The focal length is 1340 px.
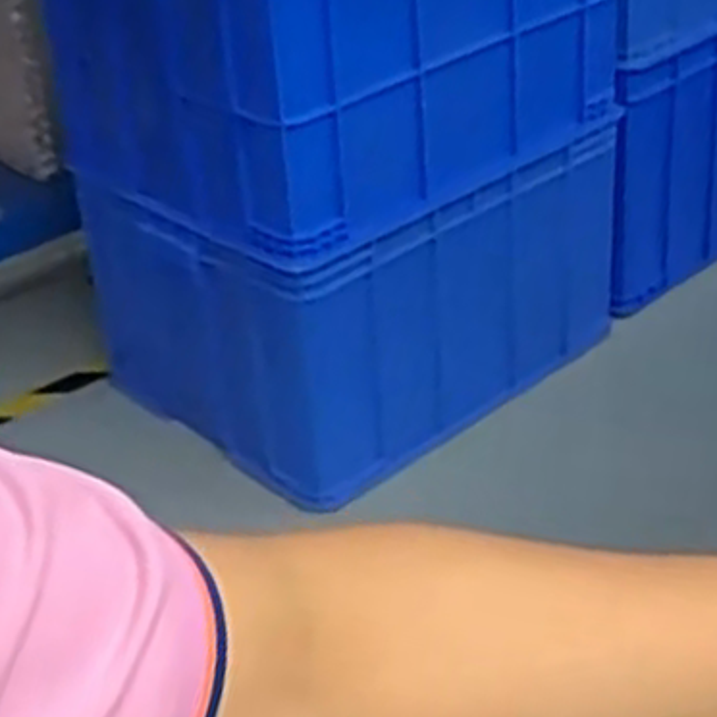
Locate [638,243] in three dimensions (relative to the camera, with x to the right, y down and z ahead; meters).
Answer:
(0.371, -0.154, 1.783)

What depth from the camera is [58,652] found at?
0.26m

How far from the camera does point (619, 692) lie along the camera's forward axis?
378 mm

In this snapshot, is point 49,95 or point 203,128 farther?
point 49,95

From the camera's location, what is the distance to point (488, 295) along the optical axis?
5.256 ft

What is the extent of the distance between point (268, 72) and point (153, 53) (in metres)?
0.17

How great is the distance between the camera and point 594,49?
1.55m

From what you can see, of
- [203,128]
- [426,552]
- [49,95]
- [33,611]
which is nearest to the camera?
[33,611]

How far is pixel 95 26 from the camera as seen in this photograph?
1.47 meters

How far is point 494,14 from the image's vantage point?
55.71 inches

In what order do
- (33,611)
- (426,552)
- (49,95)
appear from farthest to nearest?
(49,95), (426,552), (33,611)

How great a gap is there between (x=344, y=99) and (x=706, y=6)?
60.2 cm

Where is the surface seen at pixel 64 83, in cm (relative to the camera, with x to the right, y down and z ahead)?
(-36.2, -33.9, 161.7)

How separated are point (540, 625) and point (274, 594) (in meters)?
0.07

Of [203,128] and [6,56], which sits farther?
[6,56]

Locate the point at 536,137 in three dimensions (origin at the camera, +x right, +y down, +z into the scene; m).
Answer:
(0.208, -0.258, 1.552)

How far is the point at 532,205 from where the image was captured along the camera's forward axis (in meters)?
1.60

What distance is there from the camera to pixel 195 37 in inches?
51.91

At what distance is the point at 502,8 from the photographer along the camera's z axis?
1.42 meters

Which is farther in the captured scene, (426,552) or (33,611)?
(426,552)

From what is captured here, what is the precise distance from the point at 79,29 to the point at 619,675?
1.29 metres

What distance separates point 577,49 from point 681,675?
1239mm

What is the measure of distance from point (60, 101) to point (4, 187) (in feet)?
0.60
